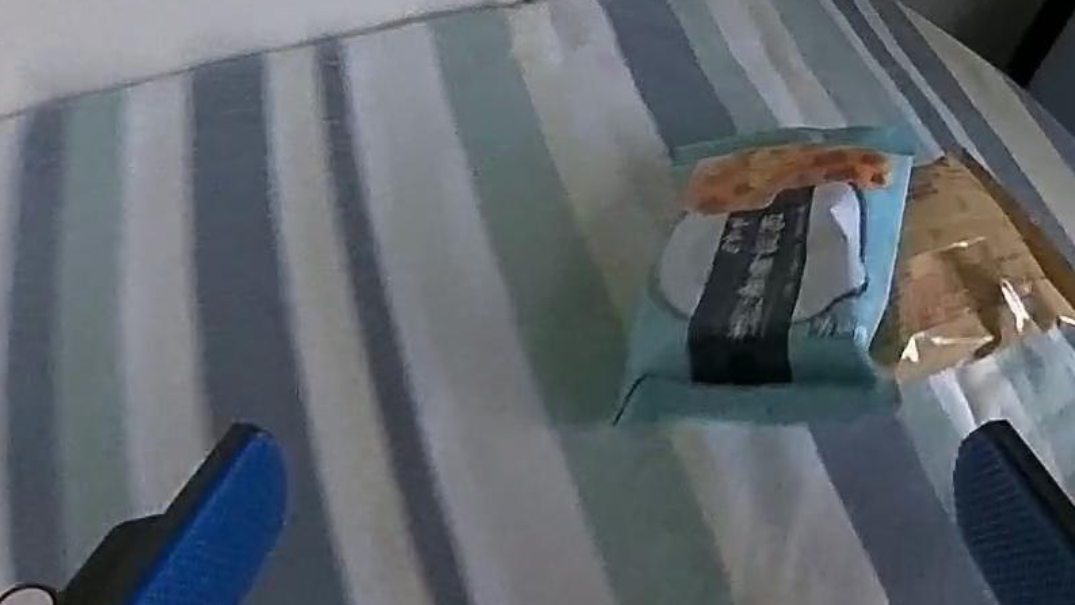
**How far away from the viewer does the teal snack packet seen at (769, 285) sit? Use a full sentence.**
The range from the camera to the teal snack packet seen at (769, 285) is 213 mm.

**How far is the gold snack packet seen at (979, 280) from where the picture was taken? Use a full sentence.**
In camera coordinates, the gold snack packet seen at (979, 280) has a depth of 242 mm.

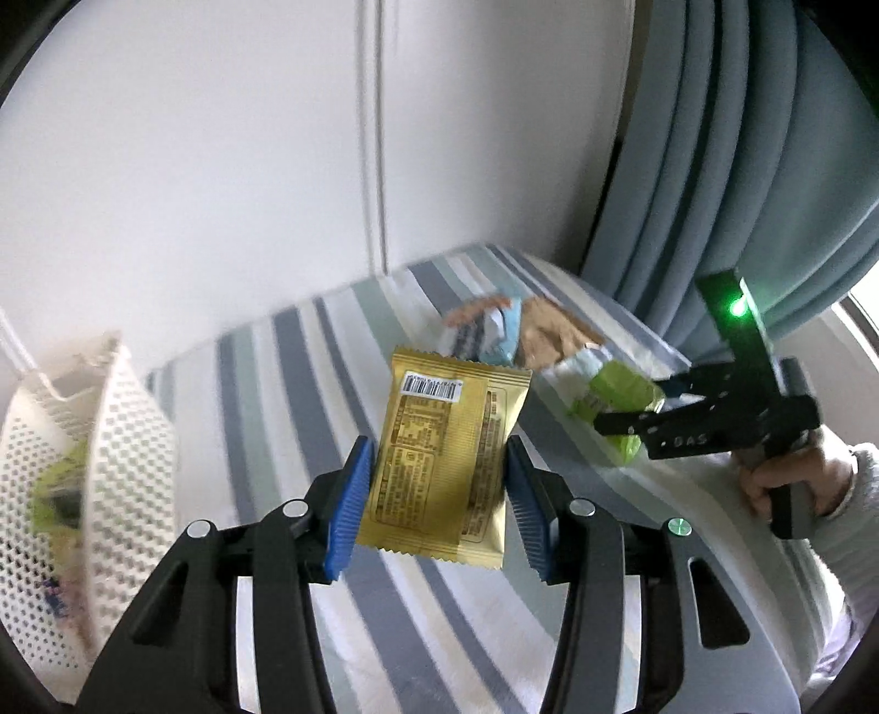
**How far away from the viewer does the striped cloth sit? Use a full sentence.**
The range from the camera to the striped cloth is 257 mm.

**How far is the gold snack packet from where the picture was taken? Use a full sentence.**
In camera coordinates, the gold snack packet has a depth of 105 mm.

